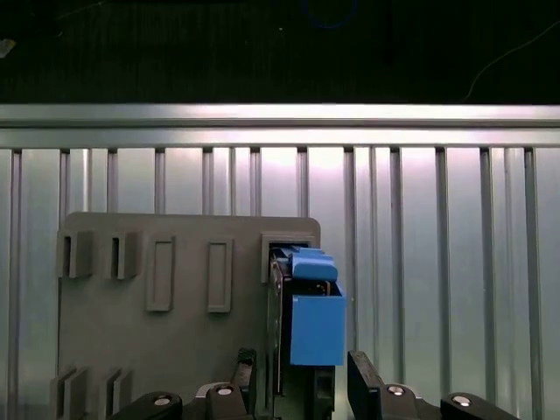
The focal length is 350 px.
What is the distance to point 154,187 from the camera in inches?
11.24

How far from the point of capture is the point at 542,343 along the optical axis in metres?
0.29

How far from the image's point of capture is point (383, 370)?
289 millimetres

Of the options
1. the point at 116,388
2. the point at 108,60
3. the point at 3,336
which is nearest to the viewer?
the point at 116,388

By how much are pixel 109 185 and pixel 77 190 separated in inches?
1.03

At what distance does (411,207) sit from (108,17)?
1187 mm

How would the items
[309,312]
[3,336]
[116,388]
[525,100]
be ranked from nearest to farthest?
[309,312]
[116,388]
[3,336]
[525,100]

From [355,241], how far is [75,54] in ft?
3.84

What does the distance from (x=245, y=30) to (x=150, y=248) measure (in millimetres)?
1021

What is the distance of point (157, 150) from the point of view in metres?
0.29

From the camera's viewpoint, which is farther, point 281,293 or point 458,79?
point 458,79

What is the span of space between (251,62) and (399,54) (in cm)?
47.8

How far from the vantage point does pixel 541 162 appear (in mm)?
299

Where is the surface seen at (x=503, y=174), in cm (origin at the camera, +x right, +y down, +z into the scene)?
(19.4, -3.4, 29.8)

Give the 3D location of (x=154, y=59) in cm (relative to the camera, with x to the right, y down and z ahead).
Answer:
(-39.4, -48.6, 107.4)

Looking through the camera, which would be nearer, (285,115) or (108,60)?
(285,115)

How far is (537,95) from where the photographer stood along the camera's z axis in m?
1.14

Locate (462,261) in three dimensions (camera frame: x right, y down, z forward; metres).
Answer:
(0.156, 0.040, 0.294)

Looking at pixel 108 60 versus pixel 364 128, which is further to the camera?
pixel 108 60

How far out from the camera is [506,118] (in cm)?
29.6

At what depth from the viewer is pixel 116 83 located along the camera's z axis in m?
1.07

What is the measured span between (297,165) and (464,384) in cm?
23.3

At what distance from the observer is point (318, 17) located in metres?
1.10
